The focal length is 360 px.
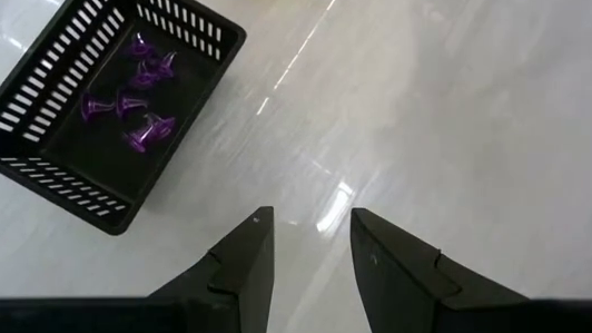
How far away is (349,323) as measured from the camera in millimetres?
274

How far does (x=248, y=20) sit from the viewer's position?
297 millimetres

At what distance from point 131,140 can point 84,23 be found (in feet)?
0.284

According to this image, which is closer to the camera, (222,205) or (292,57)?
(222,205)

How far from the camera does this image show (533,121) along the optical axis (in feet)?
1.040

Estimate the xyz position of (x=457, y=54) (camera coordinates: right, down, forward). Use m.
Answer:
(0.141, -0.098, 0.317)

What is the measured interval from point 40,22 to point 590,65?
0.472 meters

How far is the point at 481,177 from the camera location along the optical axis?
0.304 meters

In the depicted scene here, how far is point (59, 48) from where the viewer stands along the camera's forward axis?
23.3 cm

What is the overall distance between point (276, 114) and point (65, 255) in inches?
7.43

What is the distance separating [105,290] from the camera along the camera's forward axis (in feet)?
0.835

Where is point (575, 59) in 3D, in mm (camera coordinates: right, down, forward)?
(252, -96, 331)

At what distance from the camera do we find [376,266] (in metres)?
0.085

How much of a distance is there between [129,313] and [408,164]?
28.4 centimetres

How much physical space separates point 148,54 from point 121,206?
0.393 feet

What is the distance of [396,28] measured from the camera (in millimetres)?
313

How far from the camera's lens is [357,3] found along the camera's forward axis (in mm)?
311

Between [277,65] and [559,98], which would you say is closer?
[277,65]

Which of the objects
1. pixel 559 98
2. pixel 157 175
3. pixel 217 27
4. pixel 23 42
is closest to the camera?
pixel 157 175

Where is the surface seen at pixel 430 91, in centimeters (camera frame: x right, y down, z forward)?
(11.3, -6.3, 30.8)

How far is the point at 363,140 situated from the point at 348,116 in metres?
0.023

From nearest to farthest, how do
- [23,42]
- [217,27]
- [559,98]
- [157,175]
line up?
[157,175], [217,27], [23,42], [559,98]
